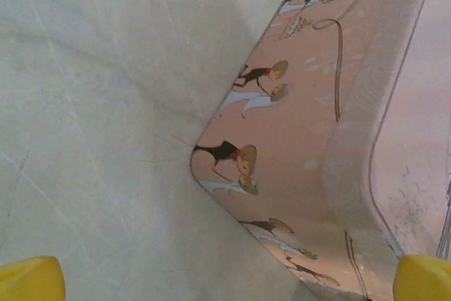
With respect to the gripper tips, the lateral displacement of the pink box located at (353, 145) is 4.2 centimeters to the right.
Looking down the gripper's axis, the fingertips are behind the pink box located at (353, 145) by 4.2 centimeters.
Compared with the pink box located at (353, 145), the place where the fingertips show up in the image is lower.
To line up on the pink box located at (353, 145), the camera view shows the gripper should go up.
